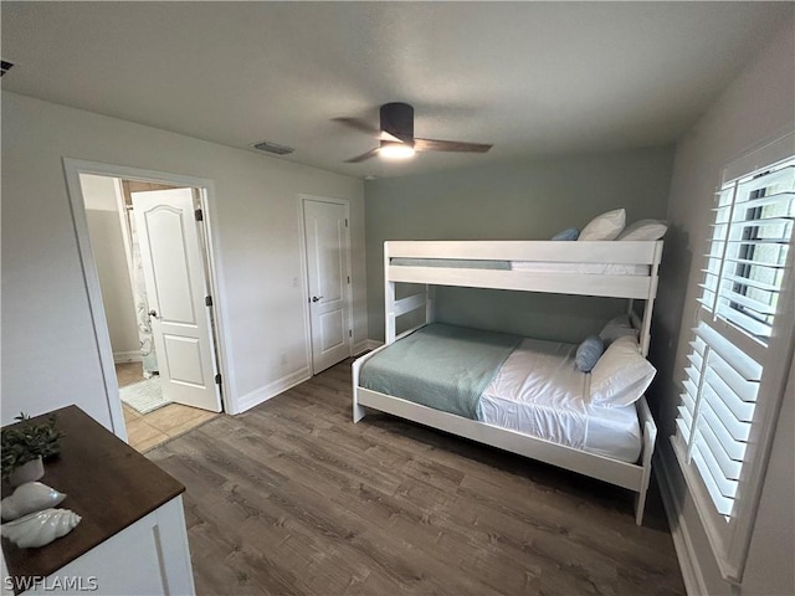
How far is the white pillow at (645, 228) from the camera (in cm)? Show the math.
Opposite edges: (623, 230), (667, 229)
Real size ≈ 28.8 cm
Apparent size = √((667 − 623)² + (230 − 229)²) = 44 px
Focal length ≈ 320 px
Distance = focal length × real size / apparent size = 320 × 28.8 / 44 = 209.5 cm
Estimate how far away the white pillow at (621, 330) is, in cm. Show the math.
Opposite edges: (598, 336), (638, 329)
Real size ≈ 33.0 cm
Apparent size = √((638 − 598)² + (336 − 329)²) = 41 px
Distance = focal length × real size / apparent size = 320 × 33.0 / 41 = 257.6 cm
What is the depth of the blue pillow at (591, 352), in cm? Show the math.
Opposite edges: (599, 336), (577, 370)
Real size ≈ 30.8 cm
Apparent size = √((599 − 577)² + (370 − 336)²) = 40 px
Distance = focal length × real size / apparent size = 320 × 30.8 / 40 = 246.4 cm
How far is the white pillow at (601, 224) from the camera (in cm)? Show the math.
Opposite edges: (578, 235), (625, 224)
Real size ≈ 33.8 cm
Apparent size = √((625 − 578)² + (235 − 224)²) = 48 px
Distance = focal length × real size / apparent size = 320 × 33.8 / 48 = 225.3 cm
